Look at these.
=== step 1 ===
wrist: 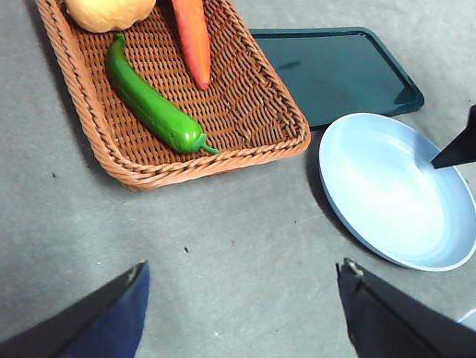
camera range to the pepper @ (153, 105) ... 36.5 centimeters
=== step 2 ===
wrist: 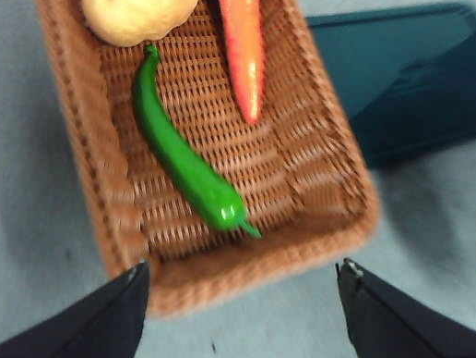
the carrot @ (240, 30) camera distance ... 34.1 centimeters
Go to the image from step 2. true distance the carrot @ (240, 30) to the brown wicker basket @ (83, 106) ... 14.3 centimeters
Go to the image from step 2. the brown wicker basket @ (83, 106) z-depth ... 26.9 centimeters
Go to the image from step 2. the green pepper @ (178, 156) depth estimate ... 30.1 centimeters
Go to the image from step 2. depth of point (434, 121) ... 42.9 centimeters
